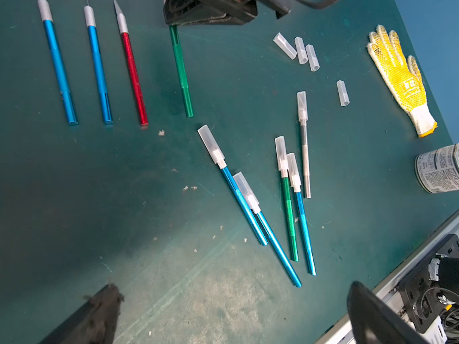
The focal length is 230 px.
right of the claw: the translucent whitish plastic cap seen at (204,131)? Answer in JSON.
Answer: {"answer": false}
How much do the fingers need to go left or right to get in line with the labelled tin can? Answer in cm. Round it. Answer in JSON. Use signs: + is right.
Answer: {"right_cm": 35}
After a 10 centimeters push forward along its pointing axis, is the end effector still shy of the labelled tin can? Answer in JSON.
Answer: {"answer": true}
